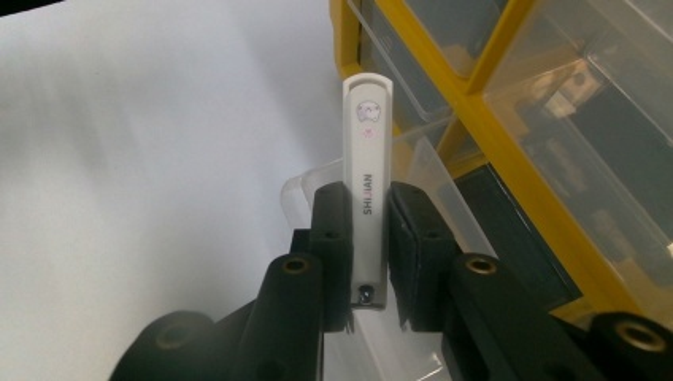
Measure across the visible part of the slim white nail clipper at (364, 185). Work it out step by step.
Physical size ≈ 5.9 cm
Endpoints: (361, 306), (368, 73)
Size in pixels = √((368 − 361)² + (306 − 73)²) = 233 px
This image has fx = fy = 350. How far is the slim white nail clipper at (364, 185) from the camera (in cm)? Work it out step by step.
Depth = focal length × physical size ÷ size in pixels = 350 × 5.9 ÷ 233 = 8.9 cm
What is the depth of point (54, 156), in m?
0.29
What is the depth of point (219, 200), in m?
0.27
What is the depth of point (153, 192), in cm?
27.4
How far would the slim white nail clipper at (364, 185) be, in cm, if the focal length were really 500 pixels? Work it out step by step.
Depth = focal length × physical size ÷ size in pixels = 500 × 5.9 ÷ 233 = 12.7 cm
